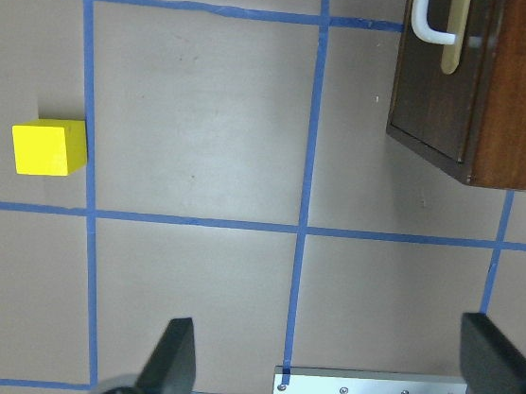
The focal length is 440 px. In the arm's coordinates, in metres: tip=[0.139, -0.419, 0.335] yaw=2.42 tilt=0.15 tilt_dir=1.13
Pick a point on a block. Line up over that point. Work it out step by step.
Block: pixel (48, 145)
Going straight down, the gripper lands at: (288, 145)
Gap right in the picture ≈ -0.242 m
Gap up in the picture ≈ 0.012 m
Picture right, in the arm's axes = (cos(yaw), sin(yaw)) = (cos(2.42), sin(2.42)) = (-0.751, 0.661)
Picture up, in the arm's axes = (-sin(yaw), cos(yaw)) = (-0.661, -0.751)
Move = gap right × picture right + gap up × picture up = -0.242 × (-0.751, 0.661) + 0.012 × (-0.661, -0.751) = (0.174, -0.169) m
New position = tip + move = (0.139, -0.419) + (0.174, -0.169) = (0.313, -0.588) m
Distance to move = √(0.174² + (-0.169)²) = 0.243 m
Lined up already (within 0.02 m)? 0.243 ≥ 0.02, so no
